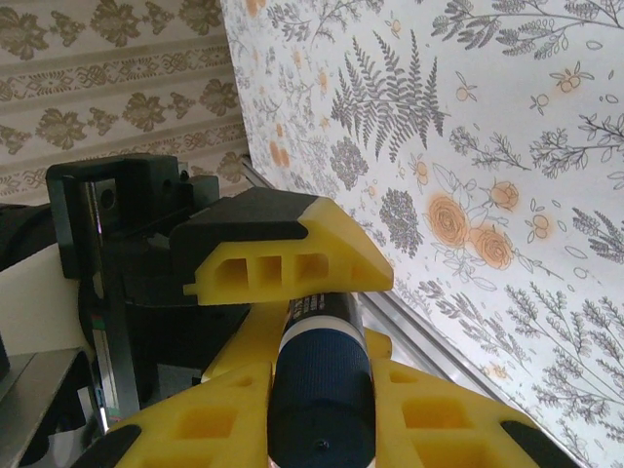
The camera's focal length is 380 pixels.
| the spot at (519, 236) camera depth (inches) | 9 |
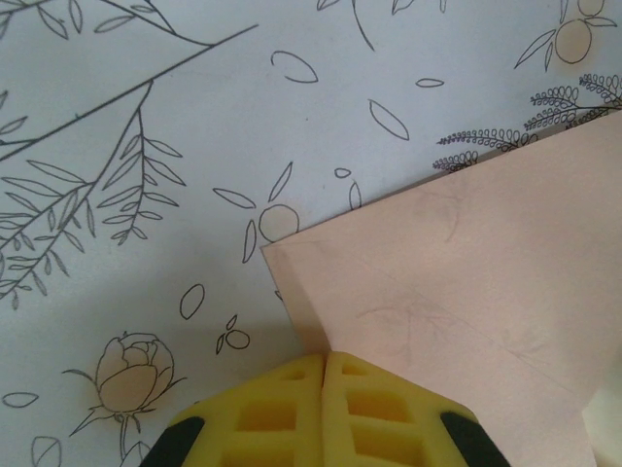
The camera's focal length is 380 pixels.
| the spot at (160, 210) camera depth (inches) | 3 |
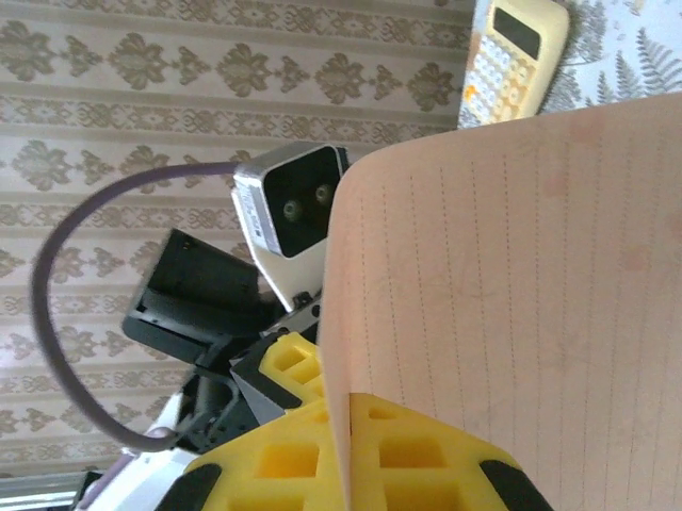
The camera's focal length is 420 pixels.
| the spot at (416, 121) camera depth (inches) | 25 |
